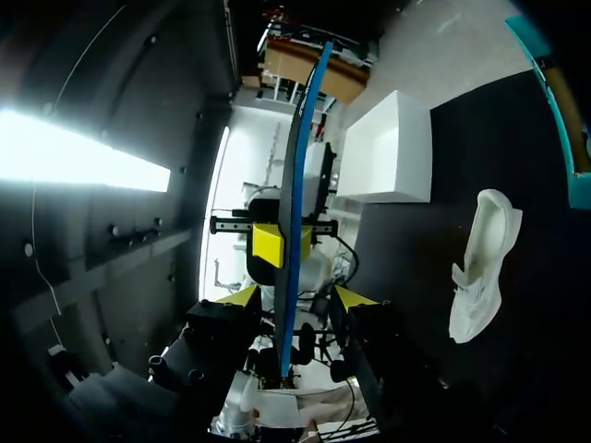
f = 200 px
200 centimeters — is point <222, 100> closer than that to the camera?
nope

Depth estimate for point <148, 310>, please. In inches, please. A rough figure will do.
about 119 inches

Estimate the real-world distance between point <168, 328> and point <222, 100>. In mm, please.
about 6406 millimeters

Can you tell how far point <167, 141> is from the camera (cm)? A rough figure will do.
about 310 centimeters

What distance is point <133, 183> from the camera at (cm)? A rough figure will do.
about 135 centimeters

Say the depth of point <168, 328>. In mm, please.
about 3906 millimeters

